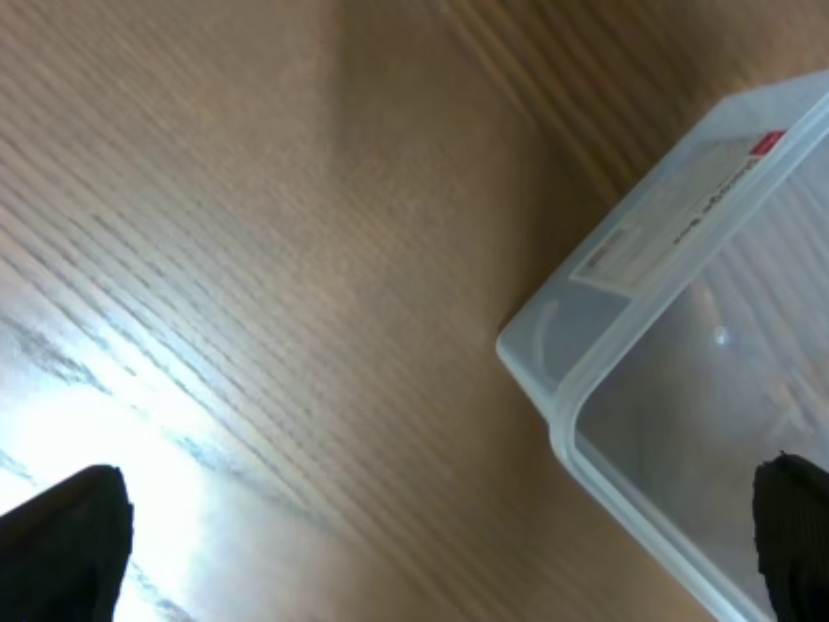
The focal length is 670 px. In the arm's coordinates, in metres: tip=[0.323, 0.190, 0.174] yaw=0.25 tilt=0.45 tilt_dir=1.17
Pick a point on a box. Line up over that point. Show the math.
Box: pixel (827, 302)
Spot straight below the gripper: (330, 290)
Offset right in the image ~ 0.247 m
Offset up in the image ~ -0.014 m
Image right, in the arm's axes = (cos(yaw), sin(yaw)) = (cos(0.25), sin(0.25)) = (0.969, 0.247)
Image up, in the arm's axes = (-sin(yaw), cos(yaw)) = (-0.247, 0.969)
Move = offset right * image right + offset up * image up = 0.247 * (0.969, 0.247) + (-0.014) * (-0.247, 0.969) = (0.243, 0.047) m
Target = tip + move = (0.323, 0.190) + (0.243, 0.047) = (0.566, 0.237) m
Distance to move = sqrt(0.243**2 + 0.047**2) = 0.248 m
Already lined up (within 0.02 m)? 0.248 >= 0.02, so no
